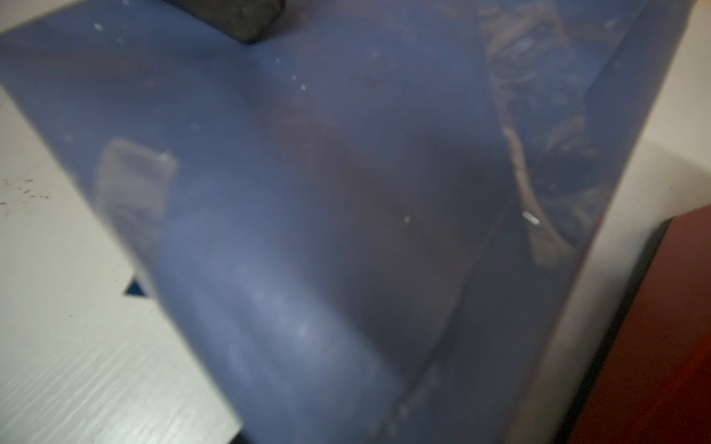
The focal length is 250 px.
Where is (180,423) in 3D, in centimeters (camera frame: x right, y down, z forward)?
(-6.6, 7.0, 9.1)

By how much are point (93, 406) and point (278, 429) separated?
0.276ft

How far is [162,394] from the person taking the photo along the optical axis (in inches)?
3.73

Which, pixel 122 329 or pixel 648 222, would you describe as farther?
pixel 648 222

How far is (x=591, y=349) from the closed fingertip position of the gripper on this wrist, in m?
0.098

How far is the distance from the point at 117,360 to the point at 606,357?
0.645ft

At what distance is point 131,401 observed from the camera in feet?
0.307

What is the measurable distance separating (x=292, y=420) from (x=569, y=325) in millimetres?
119

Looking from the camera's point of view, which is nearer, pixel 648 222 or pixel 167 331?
pixel 167 331

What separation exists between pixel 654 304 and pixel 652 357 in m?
0.025

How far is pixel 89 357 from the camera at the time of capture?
99 mm

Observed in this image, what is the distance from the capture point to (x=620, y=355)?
96 millimetres

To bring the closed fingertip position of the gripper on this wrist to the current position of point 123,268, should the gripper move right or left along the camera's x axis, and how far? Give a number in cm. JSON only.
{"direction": "left", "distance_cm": 10.9}

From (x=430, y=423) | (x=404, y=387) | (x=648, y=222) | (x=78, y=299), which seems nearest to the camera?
(x=430, y=423)

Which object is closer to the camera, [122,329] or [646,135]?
[122,329]

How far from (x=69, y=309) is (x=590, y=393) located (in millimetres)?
215

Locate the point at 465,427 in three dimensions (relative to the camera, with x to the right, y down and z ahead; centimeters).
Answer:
(3.6, 6.7, 8.5)

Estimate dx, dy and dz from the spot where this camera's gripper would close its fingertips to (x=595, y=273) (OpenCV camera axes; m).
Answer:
(0.112, -0.026, 0.024)

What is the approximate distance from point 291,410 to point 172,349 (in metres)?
0.063

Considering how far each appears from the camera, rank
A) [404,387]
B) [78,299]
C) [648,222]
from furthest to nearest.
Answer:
1. [648,222]
2. [78,299]
3. [404,387]

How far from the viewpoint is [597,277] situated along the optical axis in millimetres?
118

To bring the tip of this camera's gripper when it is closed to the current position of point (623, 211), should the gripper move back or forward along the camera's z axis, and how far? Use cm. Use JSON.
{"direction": "forward", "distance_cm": 3.9}

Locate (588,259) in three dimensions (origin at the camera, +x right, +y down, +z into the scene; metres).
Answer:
(0.112, 0.019, 0.122)

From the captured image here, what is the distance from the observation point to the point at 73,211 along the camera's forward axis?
0.120 metres

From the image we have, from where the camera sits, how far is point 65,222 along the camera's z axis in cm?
11.9

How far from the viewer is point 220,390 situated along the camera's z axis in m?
0.093

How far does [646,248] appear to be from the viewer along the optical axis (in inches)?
4.98
